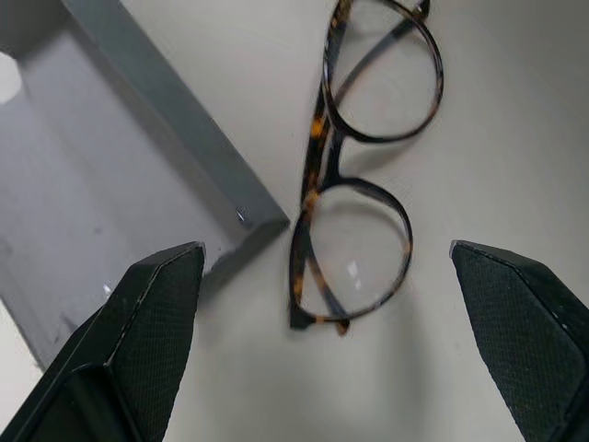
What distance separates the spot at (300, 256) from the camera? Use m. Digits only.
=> 0.142
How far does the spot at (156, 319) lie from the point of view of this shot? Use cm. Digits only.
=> 7.0
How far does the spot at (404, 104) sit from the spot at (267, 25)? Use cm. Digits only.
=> 6.4
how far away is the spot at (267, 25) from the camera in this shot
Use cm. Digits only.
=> 14.4
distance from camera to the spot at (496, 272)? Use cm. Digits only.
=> 8.0
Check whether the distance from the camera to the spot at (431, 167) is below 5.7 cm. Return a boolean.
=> false
